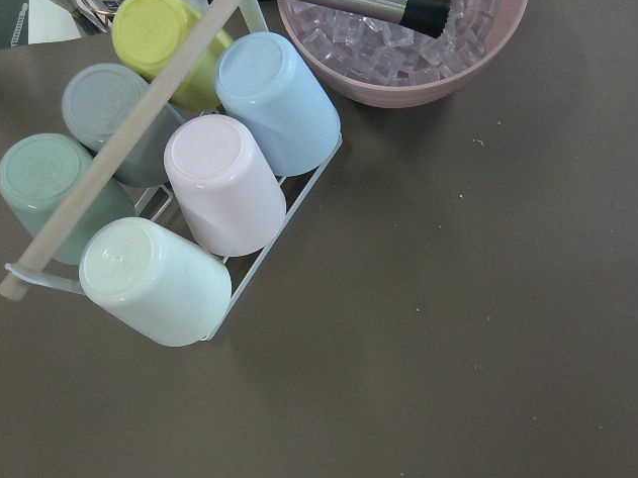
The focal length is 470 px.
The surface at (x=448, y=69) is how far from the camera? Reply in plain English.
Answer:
About 39.9 centimetres from the camera.
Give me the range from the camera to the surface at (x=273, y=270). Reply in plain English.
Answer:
The surface at (x=273, y=270) sits about 42.9 centimetres away.
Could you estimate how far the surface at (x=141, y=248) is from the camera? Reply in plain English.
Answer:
Somewhere near 27.5 centimetres.
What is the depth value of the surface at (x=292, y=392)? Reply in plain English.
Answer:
Maybe 40.5 centimetres.
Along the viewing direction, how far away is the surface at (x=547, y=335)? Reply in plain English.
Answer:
Its depth is about 39.4 centimetres.
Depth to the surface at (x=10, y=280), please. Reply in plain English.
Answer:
About 26.0 centimetres.
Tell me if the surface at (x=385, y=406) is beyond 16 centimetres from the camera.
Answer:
Yes
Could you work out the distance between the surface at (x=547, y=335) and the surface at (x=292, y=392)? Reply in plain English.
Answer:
It's about 22.1 centimetres.
